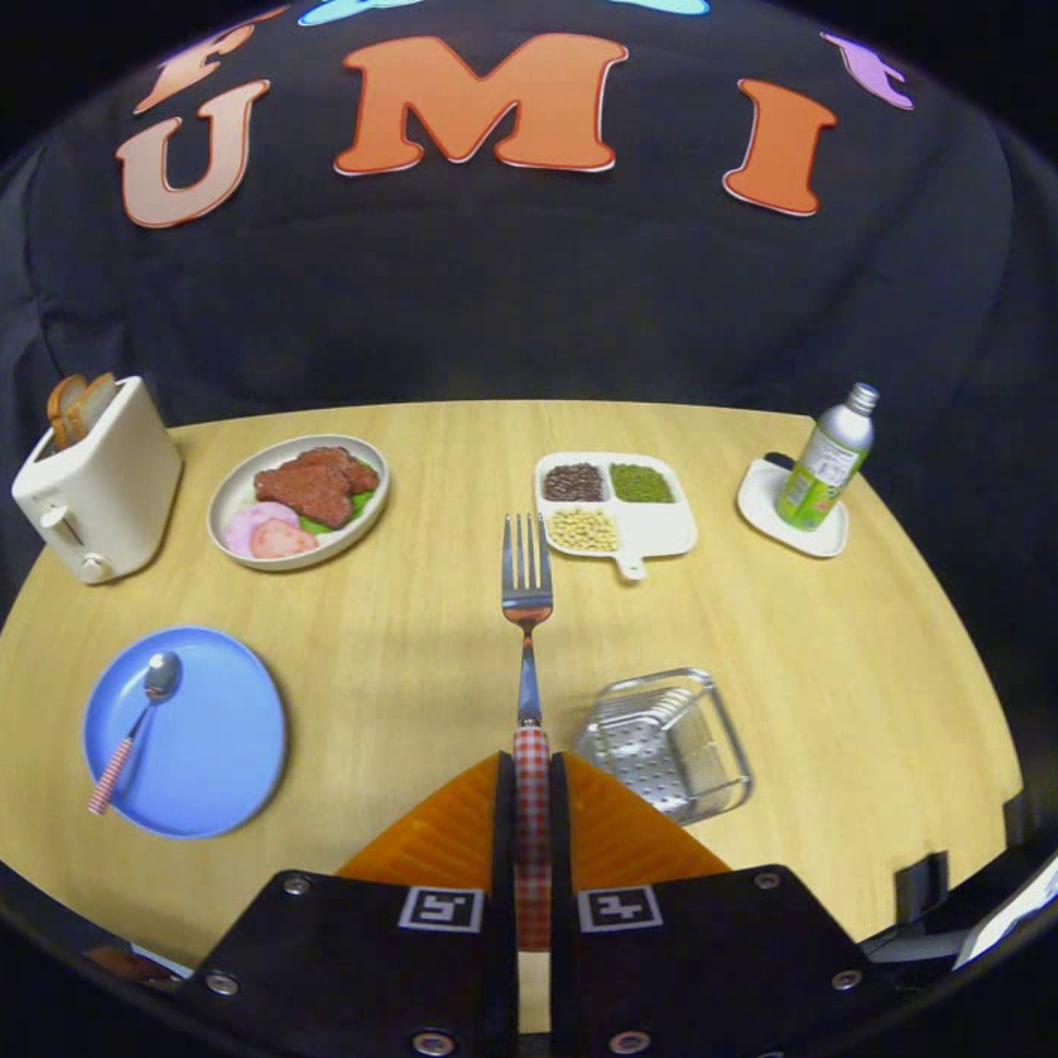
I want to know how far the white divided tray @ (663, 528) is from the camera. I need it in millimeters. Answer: 446 mm
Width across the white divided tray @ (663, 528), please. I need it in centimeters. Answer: 14.8 cm
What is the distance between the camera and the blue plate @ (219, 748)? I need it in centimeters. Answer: 27.9 cm
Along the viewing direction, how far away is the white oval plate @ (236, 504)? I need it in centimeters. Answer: 45.2 cm
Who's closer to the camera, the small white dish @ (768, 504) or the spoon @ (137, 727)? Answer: the spoon
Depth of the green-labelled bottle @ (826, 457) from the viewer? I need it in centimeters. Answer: 40.3 cm
